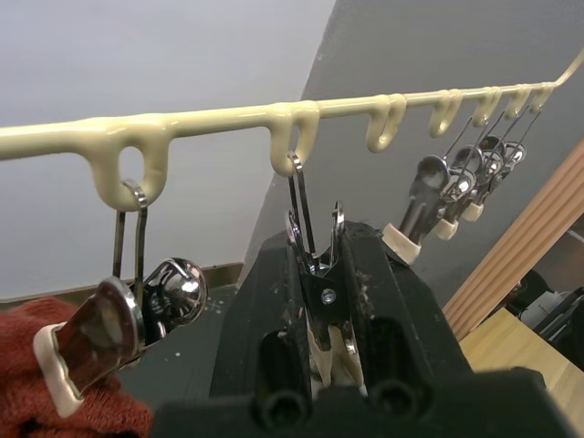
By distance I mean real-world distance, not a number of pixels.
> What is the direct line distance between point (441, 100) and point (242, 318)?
~94 millimetres
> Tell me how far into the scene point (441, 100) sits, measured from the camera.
~118 millimetres
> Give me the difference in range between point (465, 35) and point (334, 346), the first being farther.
~496 millimetres
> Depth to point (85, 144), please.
~64 millimetres
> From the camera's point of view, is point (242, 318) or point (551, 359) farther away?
point (551, 359)
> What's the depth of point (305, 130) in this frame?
~102 millimetres
